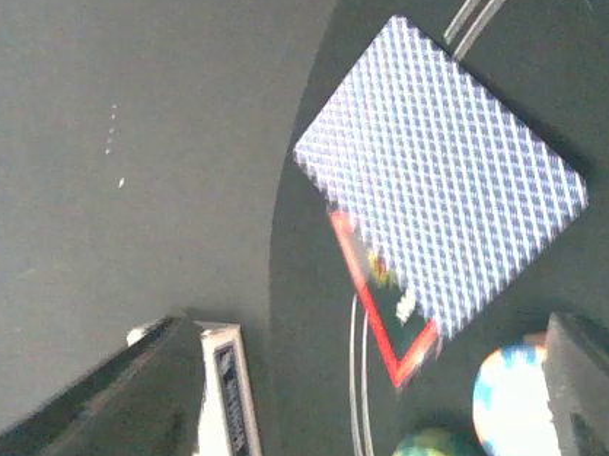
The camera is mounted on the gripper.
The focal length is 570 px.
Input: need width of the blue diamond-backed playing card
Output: 9 centimetres
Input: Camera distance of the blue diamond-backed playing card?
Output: 18 centimetres
